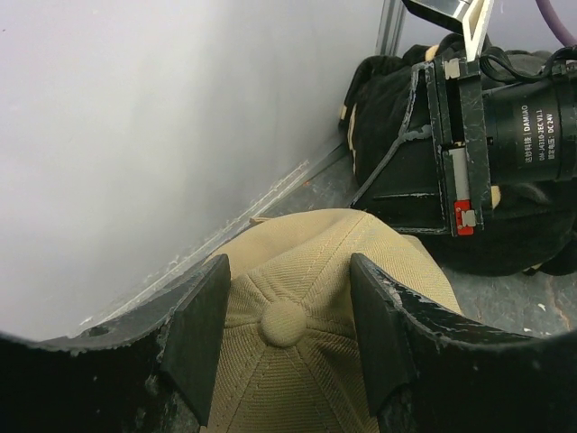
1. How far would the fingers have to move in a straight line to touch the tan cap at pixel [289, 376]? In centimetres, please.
roughly 4.5 cm
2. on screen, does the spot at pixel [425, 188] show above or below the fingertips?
above
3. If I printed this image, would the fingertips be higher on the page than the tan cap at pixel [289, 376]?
yes
